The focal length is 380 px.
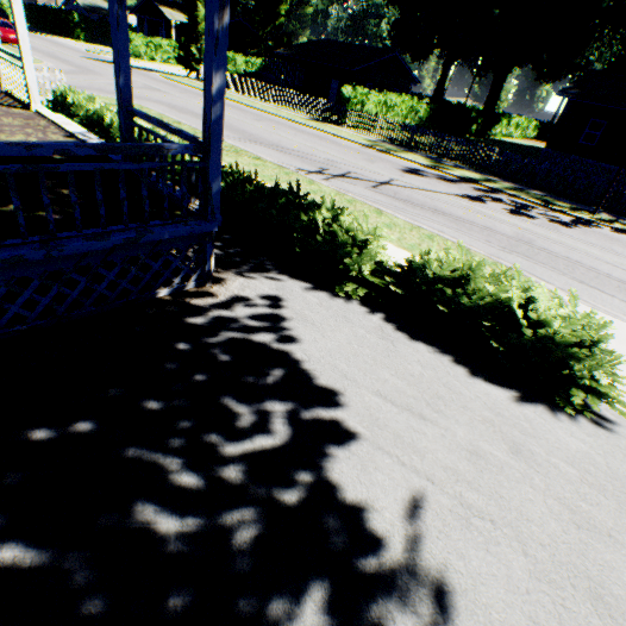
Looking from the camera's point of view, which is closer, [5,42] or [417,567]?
[417,567]

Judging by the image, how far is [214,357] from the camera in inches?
184

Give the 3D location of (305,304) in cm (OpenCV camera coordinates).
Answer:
(-13, -14, 609)

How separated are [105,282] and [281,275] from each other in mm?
2835

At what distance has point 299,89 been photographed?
139 ft

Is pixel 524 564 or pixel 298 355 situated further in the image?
pixel 298 355

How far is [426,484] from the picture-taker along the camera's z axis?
3.71 metres

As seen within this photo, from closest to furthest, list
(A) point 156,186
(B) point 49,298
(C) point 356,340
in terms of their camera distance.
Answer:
(B) point 49,298, (C) point 356,340, (A) point 156,186

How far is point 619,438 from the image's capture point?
4785 millimetres

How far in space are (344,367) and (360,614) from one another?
2.69 m

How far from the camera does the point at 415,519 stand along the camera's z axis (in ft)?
11.1

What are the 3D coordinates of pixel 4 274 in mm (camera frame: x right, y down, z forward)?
(-3262, -408, 4011)

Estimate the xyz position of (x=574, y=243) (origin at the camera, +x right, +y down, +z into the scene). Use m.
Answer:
(8.21, -2.19, 12.03)

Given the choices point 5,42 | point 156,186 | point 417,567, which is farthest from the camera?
point 5,42

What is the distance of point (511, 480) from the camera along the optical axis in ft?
12.9

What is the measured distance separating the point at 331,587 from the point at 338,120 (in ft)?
89.4

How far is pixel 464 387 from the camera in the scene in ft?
16.6

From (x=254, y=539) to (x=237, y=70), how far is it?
61317 mm

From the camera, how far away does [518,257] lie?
986 centimetres

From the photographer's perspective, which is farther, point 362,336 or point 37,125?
point 37,125

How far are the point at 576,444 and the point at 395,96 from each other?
30.1 meters

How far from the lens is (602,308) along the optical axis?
8.07 metres

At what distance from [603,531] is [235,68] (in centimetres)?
6165
